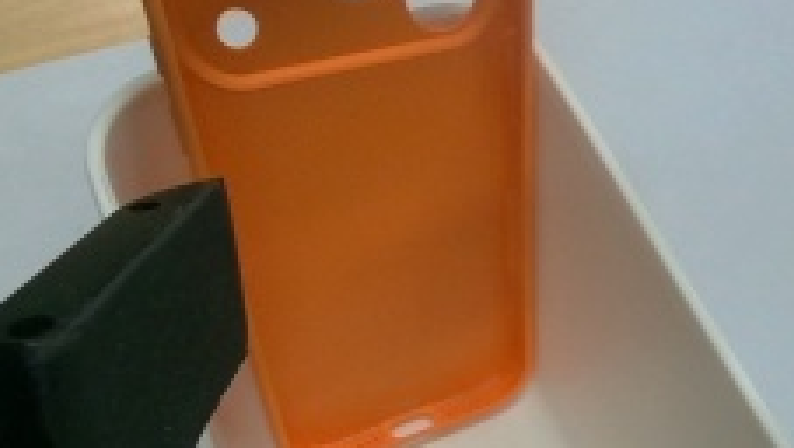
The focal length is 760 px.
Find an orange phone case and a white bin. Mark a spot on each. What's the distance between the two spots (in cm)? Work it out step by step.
Orange phone case: at (358, 166), depth ≈ 16.9 cm
White bin: at (708, 446), depth ≈ 16.0 cm
Difference in the image plane ≈ 9.7 cm
Depth difference = 16.9 - 16.0 = 0.9 cm
Total distance = √(difference in the image plane² + depth difference²) = √(9.7² + 0.9²) = 9.7 cm
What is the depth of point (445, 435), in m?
0.221
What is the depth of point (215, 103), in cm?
14.8
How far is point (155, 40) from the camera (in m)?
0.134
